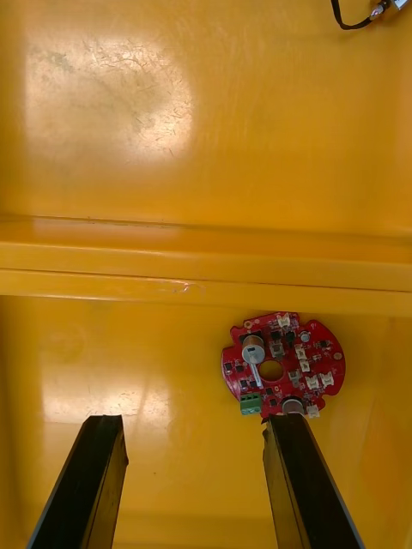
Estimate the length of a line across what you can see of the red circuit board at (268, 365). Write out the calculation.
True span ≈ 9.0 cm
Edge pixels: (222, 369), (344, 359)
Span in pixels = √((344 − 222)² + (369 − 359)²) = 122 px
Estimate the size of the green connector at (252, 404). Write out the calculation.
True span ≈ 1.6 cm
Edge pixels: (240, 404), (261, 404)
Span in pixels = 261 − 240 = 21 px
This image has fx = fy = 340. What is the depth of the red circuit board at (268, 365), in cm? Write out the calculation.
Distance from the camera = focal length × true span ÷ span in pixels = 340 × 9.0 ÷ 122 = 25.1 cm
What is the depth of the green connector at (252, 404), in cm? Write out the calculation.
Distance from the camera = focal length × true span ÷ span in pixels = 340 × 1.6 ÷ 21 = 25.9 cm
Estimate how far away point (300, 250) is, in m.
0.193
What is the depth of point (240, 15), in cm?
20.3
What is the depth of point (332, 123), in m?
0.218
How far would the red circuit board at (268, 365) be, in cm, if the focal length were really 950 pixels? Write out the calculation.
Distance from the camera = focal length × true span ÷ span in pixels = 950 × 9.0 ÷ 122 = 70.1 cm
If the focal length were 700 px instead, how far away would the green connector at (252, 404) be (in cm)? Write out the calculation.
Distance from the camera = focal length × true span ÷ span in pixels = 700 × 1.6 ÷ 21 = 53.3 cm
